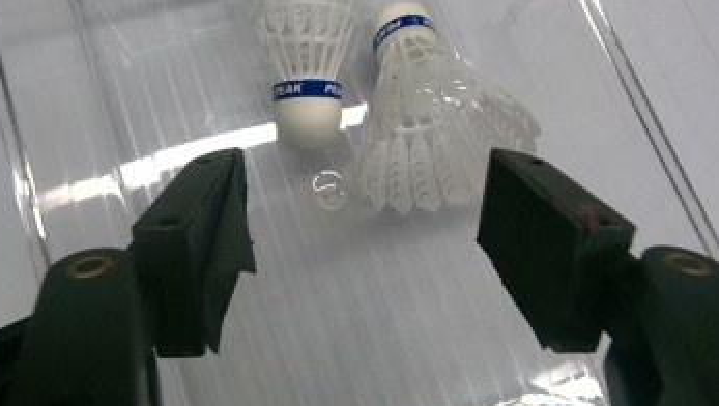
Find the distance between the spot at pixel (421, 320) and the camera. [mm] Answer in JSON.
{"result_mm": 177}
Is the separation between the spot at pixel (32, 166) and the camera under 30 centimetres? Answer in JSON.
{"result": true}
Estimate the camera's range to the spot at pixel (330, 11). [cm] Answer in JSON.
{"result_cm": 15.4}
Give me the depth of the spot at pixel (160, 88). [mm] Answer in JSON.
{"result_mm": 182}
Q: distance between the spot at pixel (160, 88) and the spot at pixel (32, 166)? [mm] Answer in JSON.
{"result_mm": 57}
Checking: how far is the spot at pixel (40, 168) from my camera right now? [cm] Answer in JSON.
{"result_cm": 16.8}
